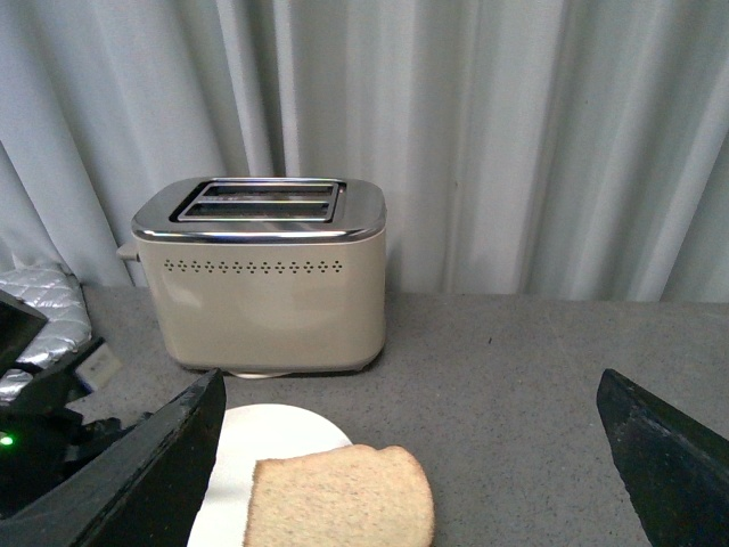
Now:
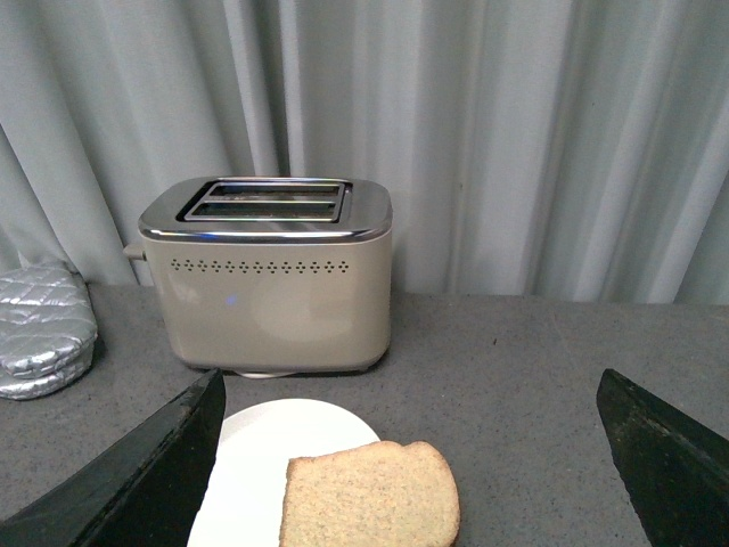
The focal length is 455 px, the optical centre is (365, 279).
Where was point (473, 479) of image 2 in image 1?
[468, 478]
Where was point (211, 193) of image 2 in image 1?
[204, 193]
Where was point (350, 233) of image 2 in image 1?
[343, 232]
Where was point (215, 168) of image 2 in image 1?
[210, 168]
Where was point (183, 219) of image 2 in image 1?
[177, 219]
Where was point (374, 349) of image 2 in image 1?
[369, 348]
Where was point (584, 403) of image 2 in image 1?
[579, 402]
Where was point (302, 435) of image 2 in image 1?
[297, 436]
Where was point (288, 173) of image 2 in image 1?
[283, 173]
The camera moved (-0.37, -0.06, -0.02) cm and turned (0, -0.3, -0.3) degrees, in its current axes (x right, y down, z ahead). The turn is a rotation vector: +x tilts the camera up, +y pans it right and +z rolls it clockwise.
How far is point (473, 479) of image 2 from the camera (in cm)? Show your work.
Match in image 1: (468, 478)
Lens distortion: small
Corrected for the turn = (468, 478) rotated by (0, 0.3, 0.3) degrees = (469, 479)
Disparity in x = 469 - 473 = -4 px, too small to triangulate
Estimated depth ≈ 39.9 cm
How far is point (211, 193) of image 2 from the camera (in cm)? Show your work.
Match in image 1: (204, 193)
Lens distortion: small
Corrected for the turn = (204, 193) rotated by (0, 0.3, 0.3) degrees = (207, 192)
Disparity in x = 207 - 211 = -4 px, too small to triangulate
Estimated depth ≈ 49.9 cm
